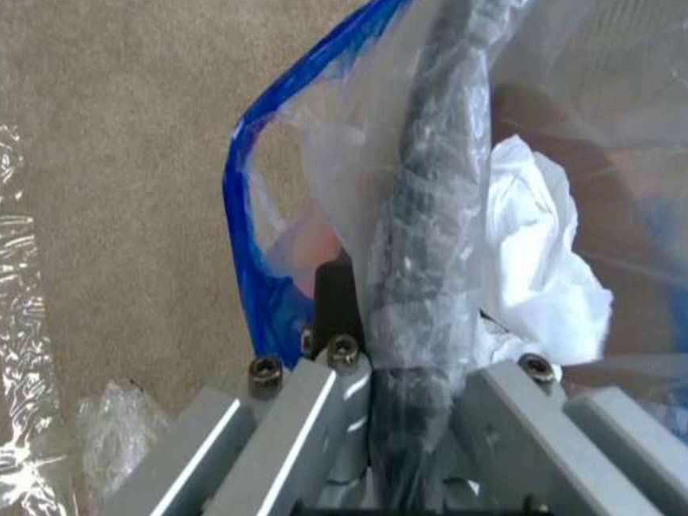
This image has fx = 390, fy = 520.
1. Depth reading at the spot at pixel (8, 274) (mm)?
376 millimetres
2. Is the spot at pixel (180, 197) less than 300 millimetres from the camera?
No
3. Is the spot at pixel (92, 476) nearer to the point the photo was taken from than the spot at pixel (204, 266)?
Yes
4. I need to know: is the spot at pixel (31, 223) nearer the camera than the spot at pixel (209, 55) is?
Yes
5. Distance of the spot at pixel (201, 216) from the lens (mm)?
438 millimetres
6. Length of the straight line joining the spot at pixel (209, 55) and the spot at pixel (201, 216) (mm)?
153 millimetres
